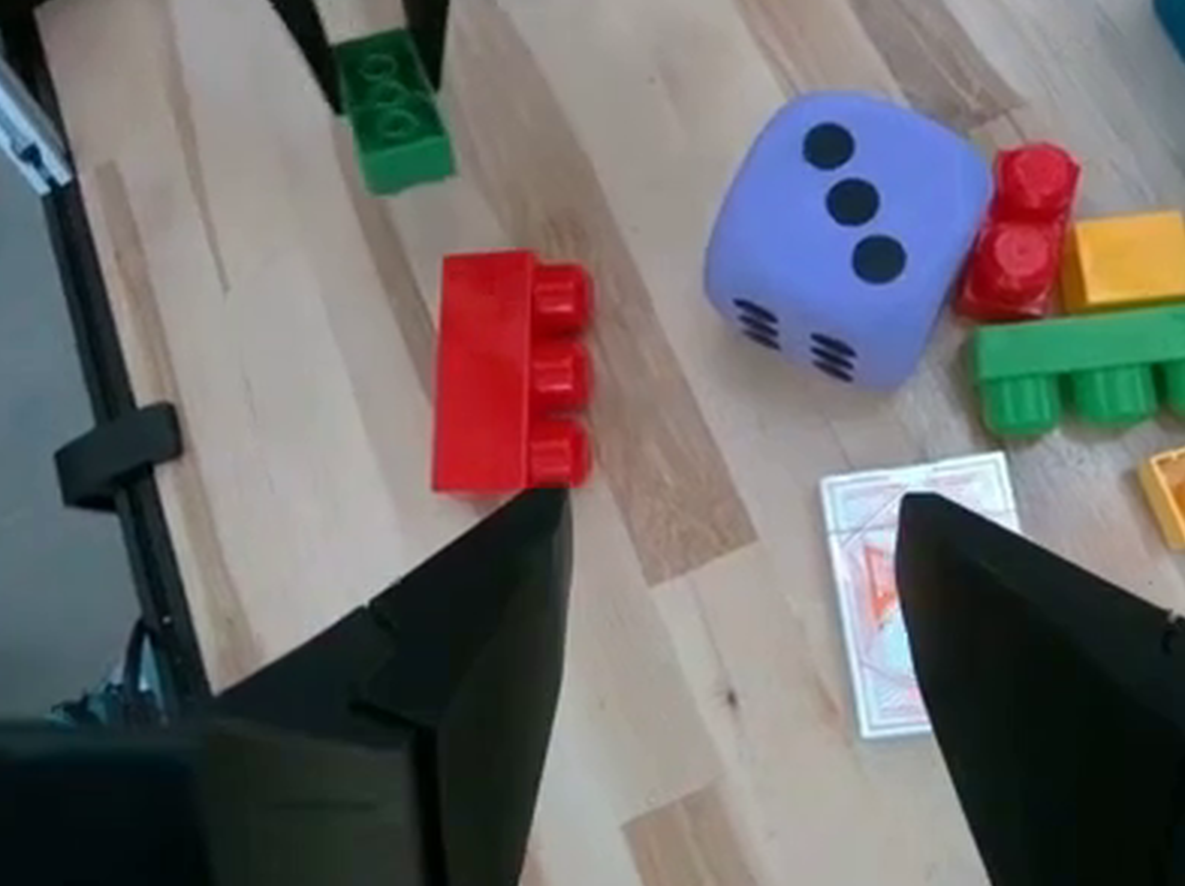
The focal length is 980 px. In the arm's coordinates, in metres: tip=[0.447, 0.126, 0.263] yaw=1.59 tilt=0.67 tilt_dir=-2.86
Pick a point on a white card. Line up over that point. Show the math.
White card: pixel (869, 595)
Spot straight below the gripper: (820, 612)
Gap right in the picture ≈ 0.018 m
Gap up in the picture ≈ 0.005 m
Picture right, in the arm's axes = (cos(yaw), sin(yaw)) = (cos(1.59), sin(1.59)) = (-0.019, 1.000)
Picture up, in the arm's axes = (-sin(yaw), cos(yaw)) = (-1.000, -0.019)
Move = gap right × picture right + gap up × picture up = 0.018 × (-0.019, 1.000) + 0.005 × (-1.000, -0.019) = (-0.005, 0.018) m
New position = tip + move = (0.447, 0.126) + (-0.005, 0.018) = (0.442, 0.144) m
Length of the move = √((-0.005)² + 0.018²) = 0.019 m
Lined up to begin with (within 0.02 m)? 0.019 < 0.02, so yes
